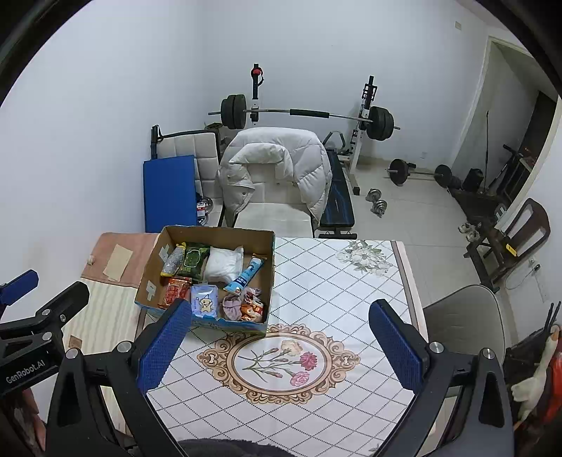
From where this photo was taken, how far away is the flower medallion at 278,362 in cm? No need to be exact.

47 centimeters

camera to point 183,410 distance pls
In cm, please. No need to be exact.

37 centimeters

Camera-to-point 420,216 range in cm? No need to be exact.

184 centimeters

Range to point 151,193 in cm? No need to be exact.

101 centimeters

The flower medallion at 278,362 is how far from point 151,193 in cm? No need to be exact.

103 centimeters

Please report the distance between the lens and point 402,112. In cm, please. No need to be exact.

174 centimeters

